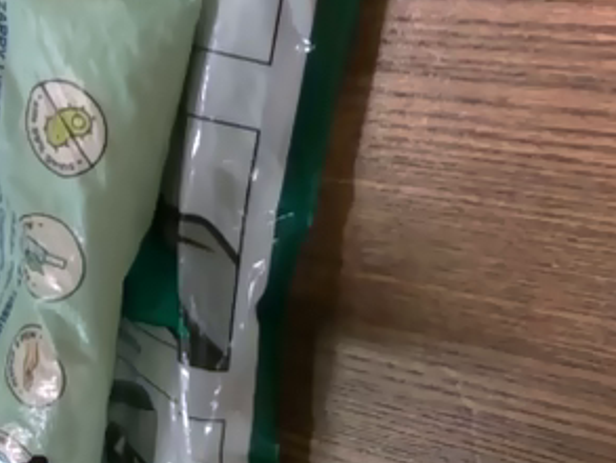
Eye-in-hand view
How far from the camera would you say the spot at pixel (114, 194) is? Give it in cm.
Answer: approx. 9.9 centimeters
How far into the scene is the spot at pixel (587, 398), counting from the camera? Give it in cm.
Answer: approx. 9.7 centimeters
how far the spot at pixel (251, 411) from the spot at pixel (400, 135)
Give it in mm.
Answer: approx. 50 millimeters
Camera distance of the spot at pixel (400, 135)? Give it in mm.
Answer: approx. 103 millimeters
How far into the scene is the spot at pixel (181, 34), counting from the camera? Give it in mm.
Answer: approx. 95 millimeters
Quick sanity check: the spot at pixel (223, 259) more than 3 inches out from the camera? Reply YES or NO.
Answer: YES
